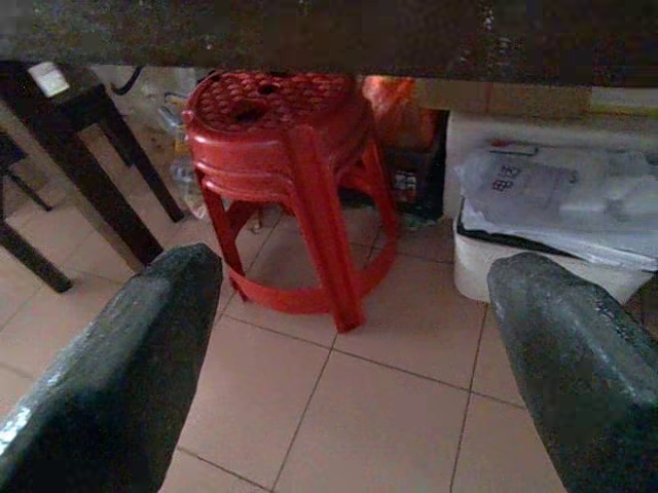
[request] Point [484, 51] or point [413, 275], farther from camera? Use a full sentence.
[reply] Between point [413, 275] and point [484, 51], the one that lies farther from the camera is point [413, 275].
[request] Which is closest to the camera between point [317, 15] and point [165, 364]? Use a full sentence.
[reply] Comparing point [317, 15] with point [165, 364], the nearer to the camera is point [165, 364].
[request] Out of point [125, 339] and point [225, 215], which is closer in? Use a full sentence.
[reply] Between point [125, 339] and point [225, 215], the one that comes first in depth is point [125, 339].
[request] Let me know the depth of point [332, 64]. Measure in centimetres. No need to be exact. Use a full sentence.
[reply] Point [332, 64] appears at a camera distance of 33 cm.
